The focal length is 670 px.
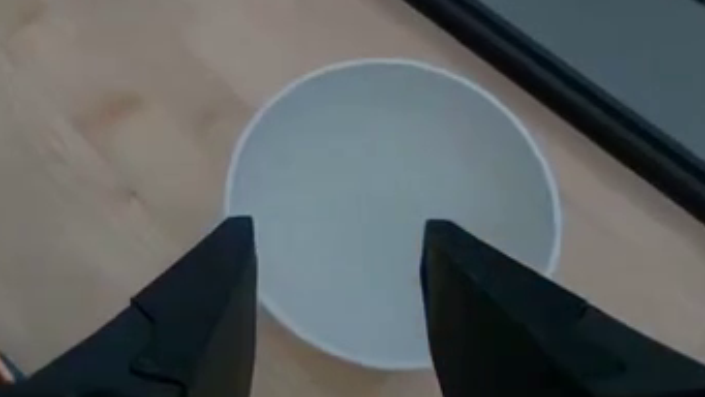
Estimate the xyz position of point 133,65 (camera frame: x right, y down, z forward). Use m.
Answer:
(-0.137, -0.083, 0.403)

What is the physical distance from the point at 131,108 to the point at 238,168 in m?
0.123

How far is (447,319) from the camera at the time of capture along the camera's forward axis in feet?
0.307

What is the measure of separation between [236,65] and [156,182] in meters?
0.092

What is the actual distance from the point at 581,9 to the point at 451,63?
1.096m

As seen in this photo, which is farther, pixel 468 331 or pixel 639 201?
pixel 639 201

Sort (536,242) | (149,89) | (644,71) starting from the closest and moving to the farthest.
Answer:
(536,242)
(149,89)
(644,71)

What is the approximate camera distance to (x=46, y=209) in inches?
14.25

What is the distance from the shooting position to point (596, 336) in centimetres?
7.1

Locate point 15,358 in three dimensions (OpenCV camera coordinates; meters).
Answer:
(-0.171, 0.082, 0.330)

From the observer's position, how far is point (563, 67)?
1.357ft

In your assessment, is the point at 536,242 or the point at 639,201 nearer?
the point at 536,242

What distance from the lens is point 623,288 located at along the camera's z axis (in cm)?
38.6

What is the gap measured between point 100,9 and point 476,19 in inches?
9.53

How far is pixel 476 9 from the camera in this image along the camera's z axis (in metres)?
0.425

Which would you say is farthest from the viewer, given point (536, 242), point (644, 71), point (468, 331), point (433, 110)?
point (644, 71)

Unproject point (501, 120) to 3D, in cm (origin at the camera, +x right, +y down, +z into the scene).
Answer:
(7.0, -3.8, 33.3)

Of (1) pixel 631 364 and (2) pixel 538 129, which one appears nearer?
(1) pixel 631 364

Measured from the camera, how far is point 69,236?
35.8 centimetres

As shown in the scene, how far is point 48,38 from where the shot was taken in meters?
0.405

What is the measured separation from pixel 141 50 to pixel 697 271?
13.59 inches

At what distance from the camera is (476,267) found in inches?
3.45

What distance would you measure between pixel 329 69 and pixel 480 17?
0.138 m
